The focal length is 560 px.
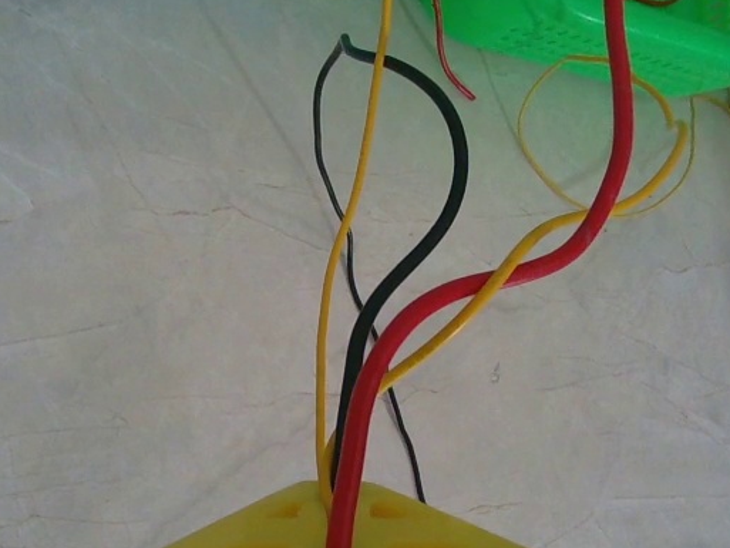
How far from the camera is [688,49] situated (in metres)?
0.240

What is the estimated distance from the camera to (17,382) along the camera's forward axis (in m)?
0.212

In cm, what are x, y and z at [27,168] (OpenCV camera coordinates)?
(-13.8, -4.3, 22.2)

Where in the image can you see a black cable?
(433, 229)

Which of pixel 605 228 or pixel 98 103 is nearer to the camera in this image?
pixel 98 103

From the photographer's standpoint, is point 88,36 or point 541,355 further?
point 541,355

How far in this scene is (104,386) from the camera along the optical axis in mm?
225

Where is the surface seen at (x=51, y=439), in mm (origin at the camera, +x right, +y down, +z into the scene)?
(-127, 67, 215)

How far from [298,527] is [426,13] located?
293 millimetres

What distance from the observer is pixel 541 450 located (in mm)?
311

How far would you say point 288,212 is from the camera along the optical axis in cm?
26.5

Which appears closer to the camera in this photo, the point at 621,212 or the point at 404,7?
the point at 404,7

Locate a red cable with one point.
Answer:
(554,258)

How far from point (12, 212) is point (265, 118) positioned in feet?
0.383

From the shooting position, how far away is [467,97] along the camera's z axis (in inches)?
12.30

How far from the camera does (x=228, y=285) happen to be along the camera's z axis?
25.0 cm

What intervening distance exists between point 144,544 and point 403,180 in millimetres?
209

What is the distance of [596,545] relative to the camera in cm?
32.1

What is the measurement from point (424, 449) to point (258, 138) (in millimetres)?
173

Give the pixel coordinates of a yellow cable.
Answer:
[347,215]
